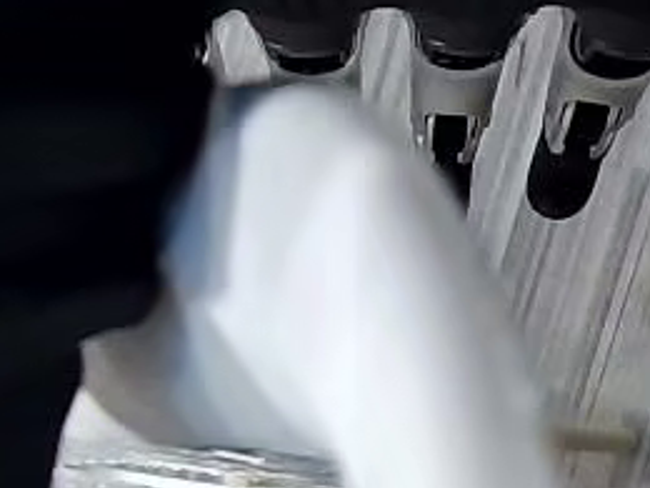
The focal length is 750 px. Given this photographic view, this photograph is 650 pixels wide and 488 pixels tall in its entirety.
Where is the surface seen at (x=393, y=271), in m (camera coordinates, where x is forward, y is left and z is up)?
(0.057, -0.005, -0.002)

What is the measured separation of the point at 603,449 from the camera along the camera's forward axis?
662 millimetres

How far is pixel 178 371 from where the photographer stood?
0.063 meters

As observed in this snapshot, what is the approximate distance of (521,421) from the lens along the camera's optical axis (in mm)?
59

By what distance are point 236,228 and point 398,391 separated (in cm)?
1.7

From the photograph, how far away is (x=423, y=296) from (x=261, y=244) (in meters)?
0.013

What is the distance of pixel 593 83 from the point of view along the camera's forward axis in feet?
0.482

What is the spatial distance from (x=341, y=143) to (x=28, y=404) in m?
0.029

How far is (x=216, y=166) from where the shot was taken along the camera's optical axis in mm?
58

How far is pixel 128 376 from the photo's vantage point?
65mm

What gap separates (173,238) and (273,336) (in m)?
0.010

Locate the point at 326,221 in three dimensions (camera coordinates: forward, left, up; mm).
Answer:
(57, 0, 2)

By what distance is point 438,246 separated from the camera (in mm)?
59

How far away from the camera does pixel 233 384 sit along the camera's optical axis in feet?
0.203

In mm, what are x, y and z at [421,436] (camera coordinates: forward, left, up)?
(57, -7, -15)

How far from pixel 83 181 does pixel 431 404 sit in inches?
1.13

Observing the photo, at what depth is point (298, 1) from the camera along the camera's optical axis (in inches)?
2.12
